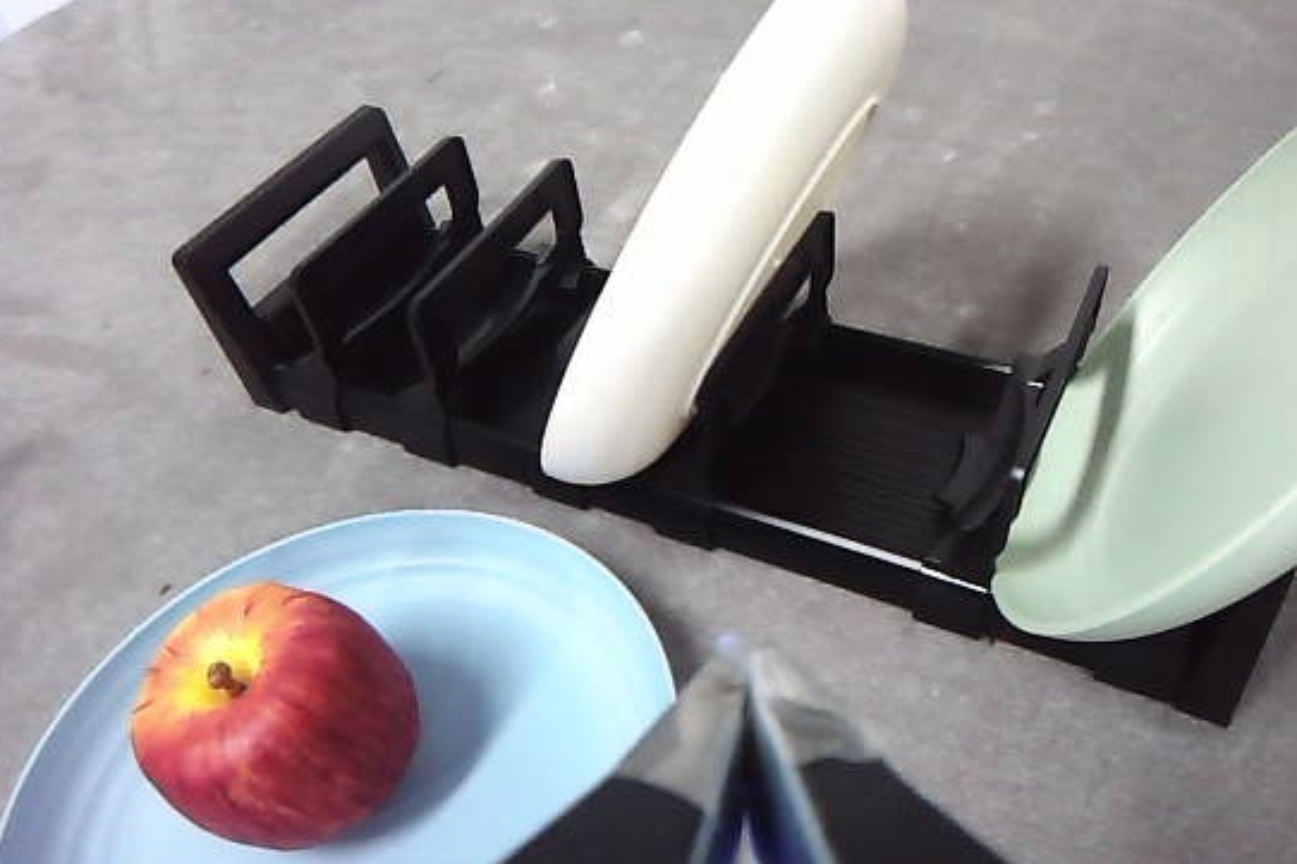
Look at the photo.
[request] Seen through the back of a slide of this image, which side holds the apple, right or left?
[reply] right
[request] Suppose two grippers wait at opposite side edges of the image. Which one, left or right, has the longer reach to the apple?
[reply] right
